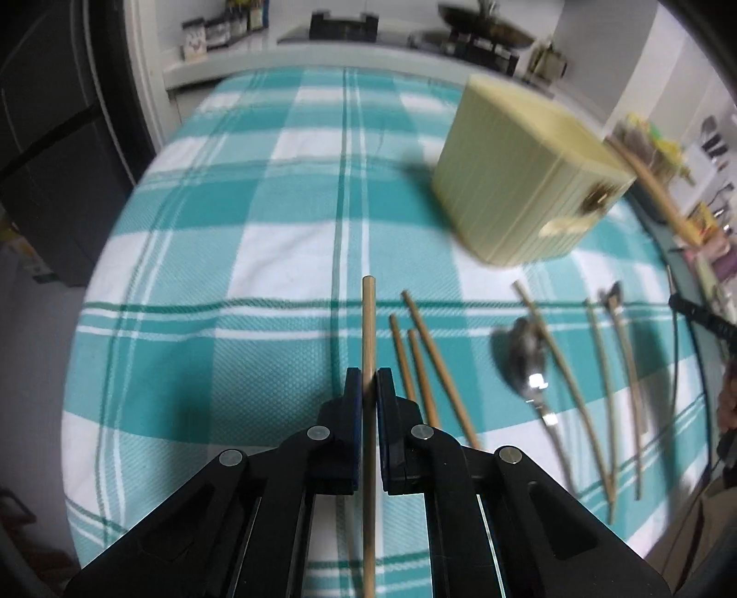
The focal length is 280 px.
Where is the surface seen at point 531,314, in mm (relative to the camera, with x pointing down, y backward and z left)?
(9, -213, -141)

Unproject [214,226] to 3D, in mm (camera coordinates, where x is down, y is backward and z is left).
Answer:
(-67, -214, 130)

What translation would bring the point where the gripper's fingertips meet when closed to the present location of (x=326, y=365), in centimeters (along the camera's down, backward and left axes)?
(0.3, -4.3, 2.4)

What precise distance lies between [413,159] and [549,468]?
330mm

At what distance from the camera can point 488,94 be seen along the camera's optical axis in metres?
0.15

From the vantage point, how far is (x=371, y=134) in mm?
309

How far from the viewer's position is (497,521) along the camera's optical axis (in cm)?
4.7

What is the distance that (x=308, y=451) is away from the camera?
6.6 centimetres

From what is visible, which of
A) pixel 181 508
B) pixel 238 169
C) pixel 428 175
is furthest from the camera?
pixel 428 175

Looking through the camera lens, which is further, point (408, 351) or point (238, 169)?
point (238, 169)

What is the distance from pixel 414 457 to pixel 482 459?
1.9cm

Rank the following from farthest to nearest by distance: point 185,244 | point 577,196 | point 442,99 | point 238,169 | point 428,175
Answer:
point 442,99 > point 428,175 > point 238,169 > point 185,244 > point 577,196

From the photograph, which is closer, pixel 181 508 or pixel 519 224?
pixel 181 508

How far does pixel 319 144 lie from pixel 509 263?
239 millimetres

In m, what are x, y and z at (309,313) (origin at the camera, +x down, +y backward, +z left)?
(0.006, -0.189, 0.038)

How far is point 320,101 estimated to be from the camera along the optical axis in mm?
348

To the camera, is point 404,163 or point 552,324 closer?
point 552,324

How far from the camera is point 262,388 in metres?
0.16

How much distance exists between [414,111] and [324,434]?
0.46m

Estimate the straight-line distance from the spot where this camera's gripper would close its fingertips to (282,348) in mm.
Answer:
69

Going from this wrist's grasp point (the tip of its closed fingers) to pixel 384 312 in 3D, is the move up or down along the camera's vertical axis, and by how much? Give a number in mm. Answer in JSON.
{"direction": "up", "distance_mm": 29}

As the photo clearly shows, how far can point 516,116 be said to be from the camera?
0.452ft

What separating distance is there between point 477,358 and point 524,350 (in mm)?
35

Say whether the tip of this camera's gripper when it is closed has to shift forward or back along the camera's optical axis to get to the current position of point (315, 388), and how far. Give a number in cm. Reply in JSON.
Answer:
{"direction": "forward", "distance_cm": 3.6}

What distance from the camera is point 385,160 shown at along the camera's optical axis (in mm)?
282

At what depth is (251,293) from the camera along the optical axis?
189 millimetres

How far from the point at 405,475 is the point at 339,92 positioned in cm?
50.8
